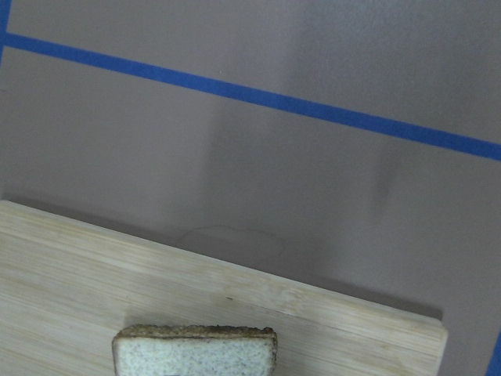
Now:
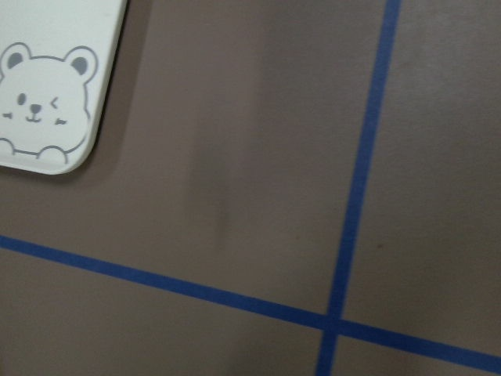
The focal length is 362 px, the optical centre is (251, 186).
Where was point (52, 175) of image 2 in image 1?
out of view
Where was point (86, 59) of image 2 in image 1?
out of view
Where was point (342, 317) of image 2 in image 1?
[7, 32]
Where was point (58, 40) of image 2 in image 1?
out of view
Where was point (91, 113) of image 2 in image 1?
out of view
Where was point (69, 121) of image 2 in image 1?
out of view
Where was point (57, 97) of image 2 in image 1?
out of view
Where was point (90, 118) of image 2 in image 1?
out of view
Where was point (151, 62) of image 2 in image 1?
out of view
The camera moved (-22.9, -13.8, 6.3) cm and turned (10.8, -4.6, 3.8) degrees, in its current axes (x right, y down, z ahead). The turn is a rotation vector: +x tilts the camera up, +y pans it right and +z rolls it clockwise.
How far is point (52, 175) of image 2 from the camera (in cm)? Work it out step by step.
Match in image 1: out of view, so can't triangulate
Estimated depth ≈ 30.8 cm
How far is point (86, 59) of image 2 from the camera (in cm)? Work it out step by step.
Match in image 1: out of view, so can't triangulate
Estimated depth ≈ 31.1 cm
